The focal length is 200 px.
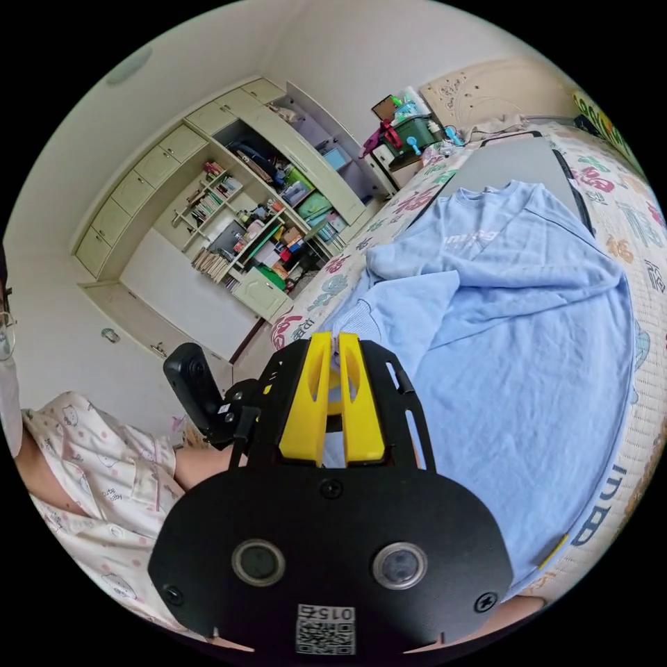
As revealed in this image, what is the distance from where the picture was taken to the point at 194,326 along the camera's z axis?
8.215 feet

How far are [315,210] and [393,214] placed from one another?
1892mm

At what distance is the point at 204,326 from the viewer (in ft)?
8.402

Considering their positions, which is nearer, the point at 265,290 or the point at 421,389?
the point at 421,389

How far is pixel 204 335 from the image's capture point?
260.5 centimetres

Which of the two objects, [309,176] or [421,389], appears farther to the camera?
[309,176]

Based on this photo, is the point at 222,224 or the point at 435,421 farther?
the point at 222,224

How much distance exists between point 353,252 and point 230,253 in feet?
6.547

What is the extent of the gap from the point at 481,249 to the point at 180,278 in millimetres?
3165

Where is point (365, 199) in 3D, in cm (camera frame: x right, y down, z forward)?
(49.4, -212.4, 255.0)

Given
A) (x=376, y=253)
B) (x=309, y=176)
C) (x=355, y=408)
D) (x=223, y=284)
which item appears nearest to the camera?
(x=355, y=408)

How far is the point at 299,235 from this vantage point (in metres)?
2.229

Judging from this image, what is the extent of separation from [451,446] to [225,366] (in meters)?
3.107

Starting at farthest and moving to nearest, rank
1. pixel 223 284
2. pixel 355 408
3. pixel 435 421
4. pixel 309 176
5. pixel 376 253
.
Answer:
pixel 223 284, pixel 309 176, pixel 376 253, pixel 435 421, pixel 355 408

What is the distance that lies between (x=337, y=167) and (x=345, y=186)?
34.7cm

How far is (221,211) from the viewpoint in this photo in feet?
6.808

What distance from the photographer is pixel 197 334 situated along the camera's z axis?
8.385 feet

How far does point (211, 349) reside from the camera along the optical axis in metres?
2.715

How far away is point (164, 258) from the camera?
79.48 inches

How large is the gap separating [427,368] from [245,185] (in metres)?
2.961

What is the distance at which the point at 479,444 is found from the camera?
0.471 feet

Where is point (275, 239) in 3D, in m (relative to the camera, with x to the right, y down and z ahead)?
(-0.768, -1.321, 2.379)

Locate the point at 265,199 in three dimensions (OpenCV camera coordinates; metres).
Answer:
(-0.855, -1.769, 2.055)
